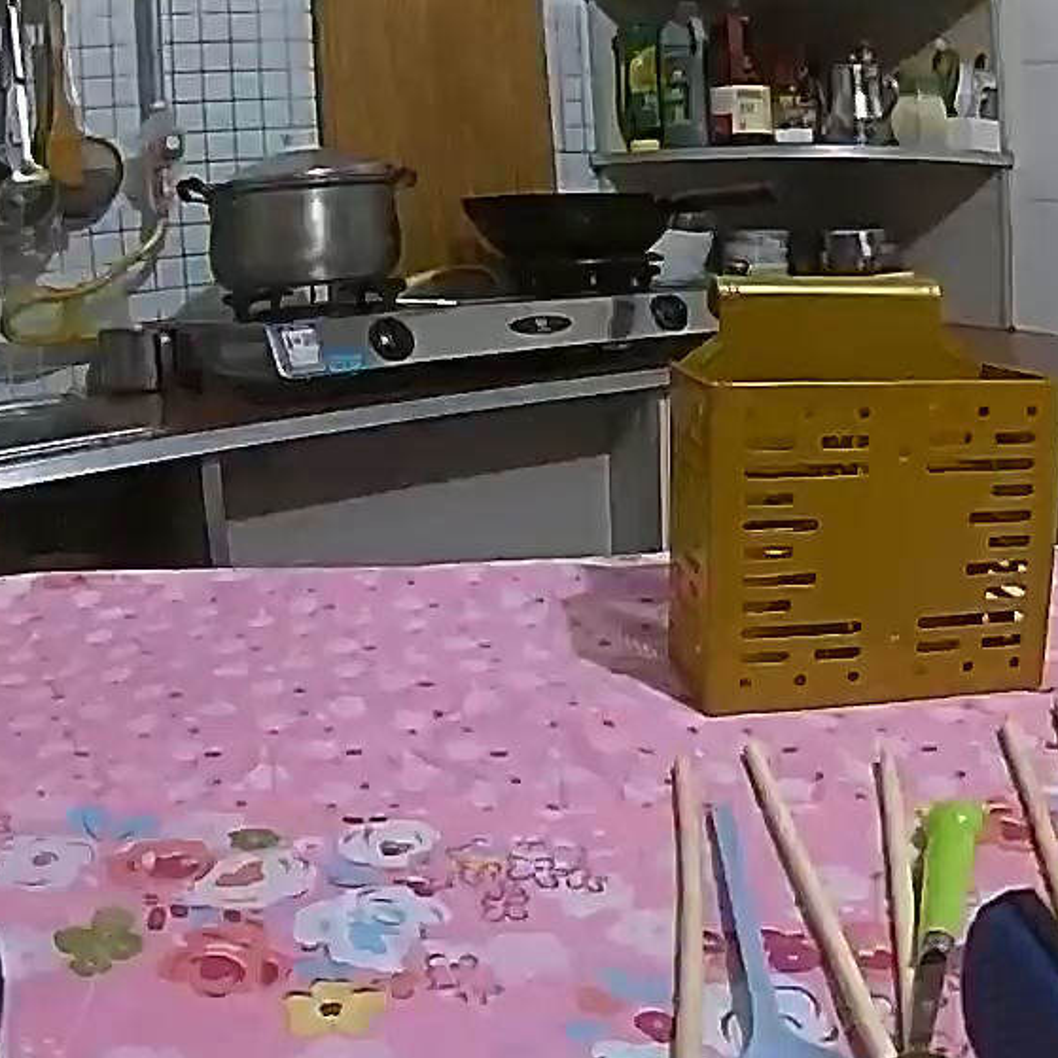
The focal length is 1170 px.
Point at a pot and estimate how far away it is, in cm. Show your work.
Location: (296, 229)
Opposite edges: (208, 244), (397, 213)
Span in pixels = sqrt((397 - 208)^2 + (244 - 213)^2) = 192 px
Real span: about 23.8 cm
Distance = focal length * real span / span in pixels = 1170 * 23.8 / 192 = 145.0 cm
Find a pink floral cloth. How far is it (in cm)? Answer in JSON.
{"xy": [193, 814], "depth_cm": 38.1}
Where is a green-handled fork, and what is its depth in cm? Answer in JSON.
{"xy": [920, 1045], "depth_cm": 25.1}
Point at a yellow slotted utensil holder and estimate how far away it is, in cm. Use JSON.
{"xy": [864, 544], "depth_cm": 43.6}
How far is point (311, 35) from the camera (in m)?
1.690
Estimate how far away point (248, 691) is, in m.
0.483
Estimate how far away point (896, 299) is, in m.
0.485
